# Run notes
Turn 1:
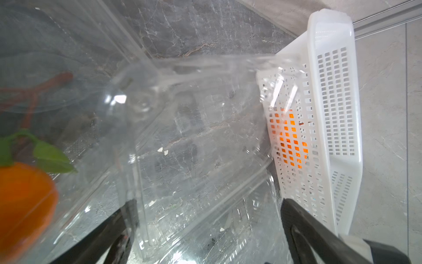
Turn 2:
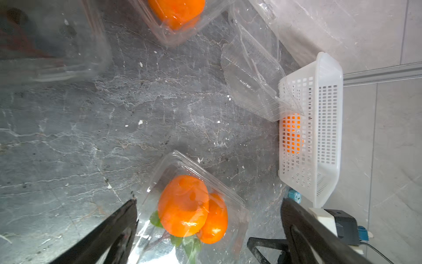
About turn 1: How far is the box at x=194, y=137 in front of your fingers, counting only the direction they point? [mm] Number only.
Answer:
103
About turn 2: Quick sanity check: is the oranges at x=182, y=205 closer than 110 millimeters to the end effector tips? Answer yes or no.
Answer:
yes
